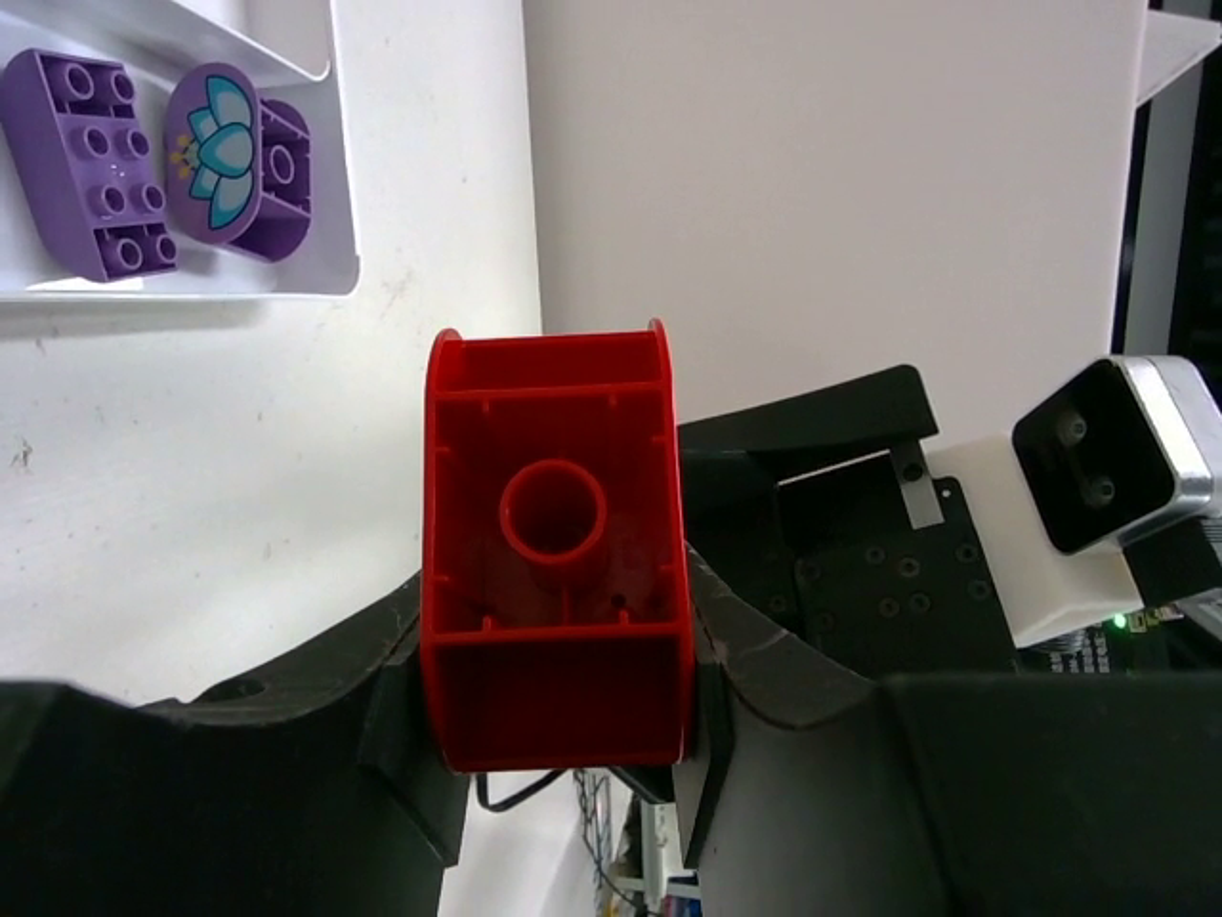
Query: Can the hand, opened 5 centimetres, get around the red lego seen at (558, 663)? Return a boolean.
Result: true
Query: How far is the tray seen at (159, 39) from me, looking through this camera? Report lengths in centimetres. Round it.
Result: 25 centimetres
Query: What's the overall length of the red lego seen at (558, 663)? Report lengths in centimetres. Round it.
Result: 6 centimetres
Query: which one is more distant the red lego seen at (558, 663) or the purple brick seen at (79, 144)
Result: the purple brick
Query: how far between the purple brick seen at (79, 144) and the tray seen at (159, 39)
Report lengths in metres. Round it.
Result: 0.06 metres
